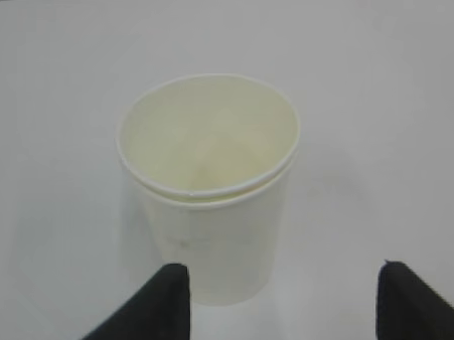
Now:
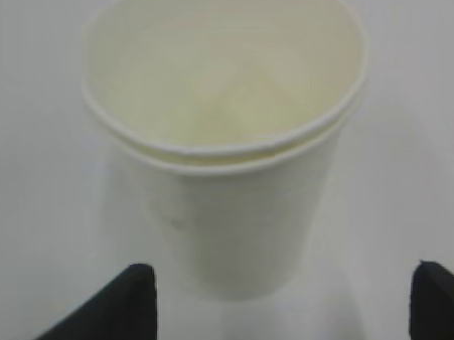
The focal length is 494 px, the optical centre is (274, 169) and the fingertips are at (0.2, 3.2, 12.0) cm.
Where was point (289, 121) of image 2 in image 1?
[251, 169]
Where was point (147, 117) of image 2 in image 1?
[157, 171]
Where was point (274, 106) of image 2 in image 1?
[241, 160]
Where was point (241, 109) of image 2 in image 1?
[218, 163]
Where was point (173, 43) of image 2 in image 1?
[173, 122]
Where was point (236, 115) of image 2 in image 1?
[215, 168]
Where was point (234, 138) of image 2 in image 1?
[214, 184]
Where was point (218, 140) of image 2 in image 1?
[204, 186]
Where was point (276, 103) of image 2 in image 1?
[242, 158]
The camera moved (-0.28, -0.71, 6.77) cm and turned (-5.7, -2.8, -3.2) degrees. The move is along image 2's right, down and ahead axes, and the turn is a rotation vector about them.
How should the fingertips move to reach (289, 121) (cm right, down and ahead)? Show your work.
Match in image 1: (251, 169)
Lens distortion: small, but the parallax is too slight for a reliable depth
Depth ≈ 16.6 cm
Right of the camera = (x - centre x) * depth / focal length = (289 - 274) * 16.6 / 494 = 0.5 cm
Down from the camera = (y - centre y) * depth / focal length = (121 - 169) * 16.6 / 494 = -1.6 cm
From the fingertips = (right, down, depth) - fingertips = (0.5, -1.6, 16.6) - (0.2, 3.2, 12.0) = (0.3, -4.8, 4.6) cm
If I closed now, would that point be between the fingertips? no
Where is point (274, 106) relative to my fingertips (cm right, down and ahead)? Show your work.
Match in image 1: (241, 160)
Lens distortion: small
With the camera's turn undone = (241, 160) rotated by (5.7, 2.8, 3.2) degrees = (267, 110)
Shift in x = 267 - 274 = -7 px, too small to triangulate
Depth ≈ 16.7 cm
Right of the camera = (x - centre x) * depth / focal length = (274 - 274) * 16.7 / 494 = 0.0 cm
Down from the camera = (y - centre y) * depth / focal length = (106 - 169) * 16.7 / 494 = -2.1 cm
From the fingertips = (right, down, depth) - fingertips = (0.0, -2.1, 16.7) - (0.2, 3.2, 12.0) = (-0.2, -5.3, 4.7) cm
If I closed now, would that point be between the fingertips? no
